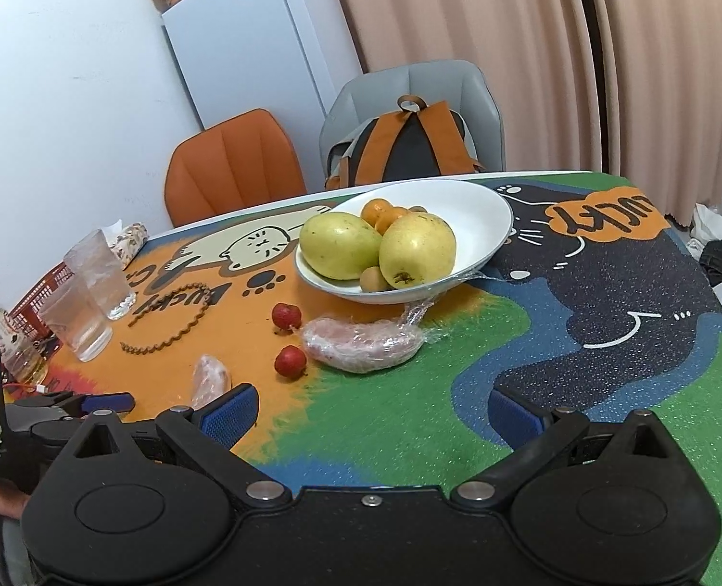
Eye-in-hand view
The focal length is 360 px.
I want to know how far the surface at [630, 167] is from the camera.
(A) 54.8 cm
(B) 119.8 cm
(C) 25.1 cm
B
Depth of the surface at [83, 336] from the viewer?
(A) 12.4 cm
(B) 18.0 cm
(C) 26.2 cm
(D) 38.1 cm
D
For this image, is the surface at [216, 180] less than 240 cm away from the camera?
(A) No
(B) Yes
B
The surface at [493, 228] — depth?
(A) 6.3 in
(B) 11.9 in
B
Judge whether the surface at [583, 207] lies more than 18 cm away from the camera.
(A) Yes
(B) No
A
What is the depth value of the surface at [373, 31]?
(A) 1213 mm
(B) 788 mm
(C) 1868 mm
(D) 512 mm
A
